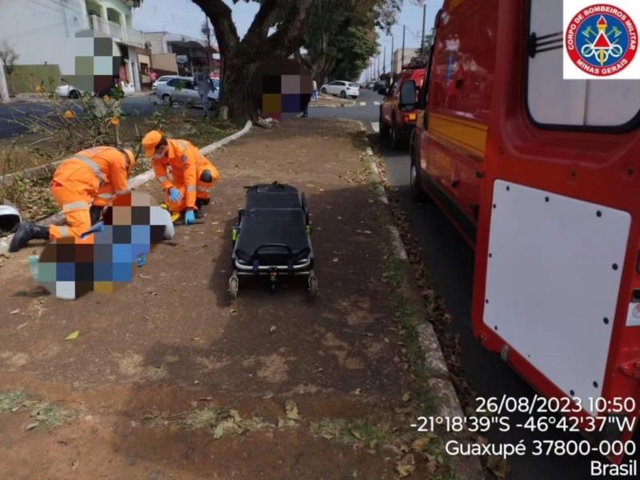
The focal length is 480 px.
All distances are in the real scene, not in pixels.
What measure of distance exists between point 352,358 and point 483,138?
5.70ft

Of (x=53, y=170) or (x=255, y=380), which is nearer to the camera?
(x=255, y=380)

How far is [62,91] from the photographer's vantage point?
318 inches

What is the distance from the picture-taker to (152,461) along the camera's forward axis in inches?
90.1

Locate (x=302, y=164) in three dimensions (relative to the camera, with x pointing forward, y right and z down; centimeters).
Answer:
(984, -37, -156)

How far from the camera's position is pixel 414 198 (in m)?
7.15

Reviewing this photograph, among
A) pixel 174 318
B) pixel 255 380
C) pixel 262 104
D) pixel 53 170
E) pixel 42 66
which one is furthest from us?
pixel 42 66

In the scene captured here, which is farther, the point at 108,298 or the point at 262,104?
the point at 262,104

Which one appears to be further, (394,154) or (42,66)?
(42,66)

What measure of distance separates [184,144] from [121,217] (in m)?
1.31

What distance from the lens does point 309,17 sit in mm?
15195

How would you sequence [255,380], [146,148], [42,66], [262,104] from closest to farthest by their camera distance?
1. [255,380]
2. [146,148]
3. [262,104]
4. [42,66]

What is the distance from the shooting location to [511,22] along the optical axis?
2281 millimetres

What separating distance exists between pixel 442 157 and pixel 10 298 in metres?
4.04

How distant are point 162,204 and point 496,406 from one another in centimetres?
449

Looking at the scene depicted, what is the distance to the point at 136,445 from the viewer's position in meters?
2.39

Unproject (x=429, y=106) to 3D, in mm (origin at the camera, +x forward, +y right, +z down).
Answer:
(5469, 1249, -1533)

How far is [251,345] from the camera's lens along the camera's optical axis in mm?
3270

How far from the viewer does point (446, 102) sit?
15.1ft

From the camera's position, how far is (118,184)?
478 centimetres

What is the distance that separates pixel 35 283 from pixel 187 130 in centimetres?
966

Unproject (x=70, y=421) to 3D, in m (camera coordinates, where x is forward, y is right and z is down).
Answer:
(2.54, -1.33, 0.96)

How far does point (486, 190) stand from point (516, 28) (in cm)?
78
